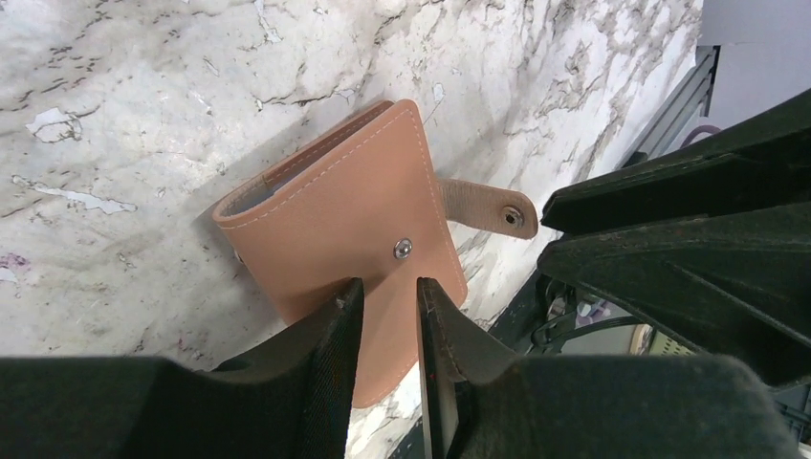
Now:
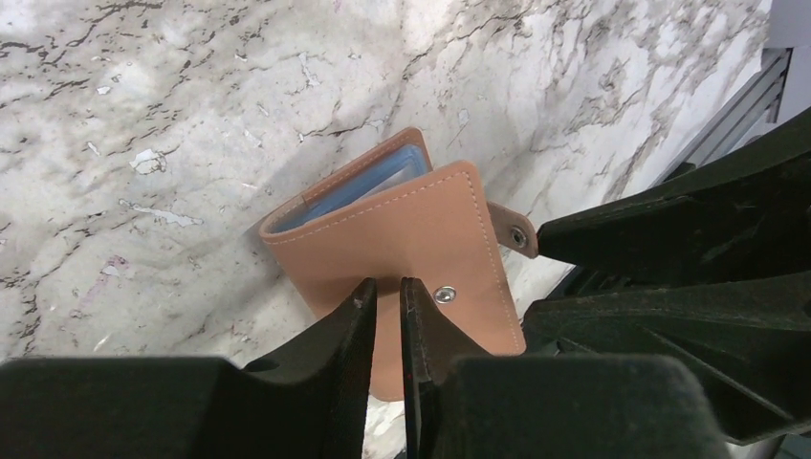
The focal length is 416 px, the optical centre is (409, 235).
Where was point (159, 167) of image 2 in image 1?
[71, 134]
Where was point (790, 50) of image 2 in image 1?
[717, 47]
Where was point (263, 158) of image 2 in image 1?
[213, 128]
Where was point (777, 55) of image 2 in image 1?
[706, 53]
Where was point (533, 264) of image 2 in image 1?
[509, 255]
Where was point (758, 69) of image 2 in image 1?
[693, 64]
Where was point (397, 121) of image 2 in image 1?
[369, 93]
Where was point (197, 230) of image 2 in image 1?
[129, 219]
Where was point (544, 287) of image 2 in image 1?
[517, 279]
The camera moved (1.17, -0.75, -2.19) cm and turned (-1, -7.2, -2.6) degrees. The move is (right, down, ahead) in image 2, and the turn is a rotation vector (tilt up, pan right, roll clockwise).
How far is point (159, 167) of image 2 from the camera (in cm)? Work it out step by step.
Same point in image 1: (71, 134)
Lens distortion: small
Without the rotation = (71, 134) rotated by (1, 7.2, 2.6) degrees = (153, 122)
Disparity in y = 122 - 167 = -45 px
Pixels from centre = 122 - 235 = -113 px
Depth = (focal length * move down - pixels from centre * move ahead) / disparity = (416 * (-0.75) - (-113) * (-2.19)) / (-45) = (-312 - 247.47) / (-45) = -559.47 / (-45) = 12.4 cm
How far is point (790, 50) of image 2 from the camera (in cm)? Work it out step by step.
Same point in image 1: (717, 47)
Lens distortion: small
Without the rotation = (717, 47) rotated by (1, 7.2, 2.6) degrees = (820, 33)
Disparity in x = 820 - 790 = 30 px
Pixels from centre = 820 - 409 = 411 px
Depth = (focal length * move right - pixels from centre * move ahead) / disparity = (416 * 1.17 - 411 * (-2.19)) / 30 = (486.72 - (-900.09)) / 30 = 1386.81 / 30 = 46.2 cm
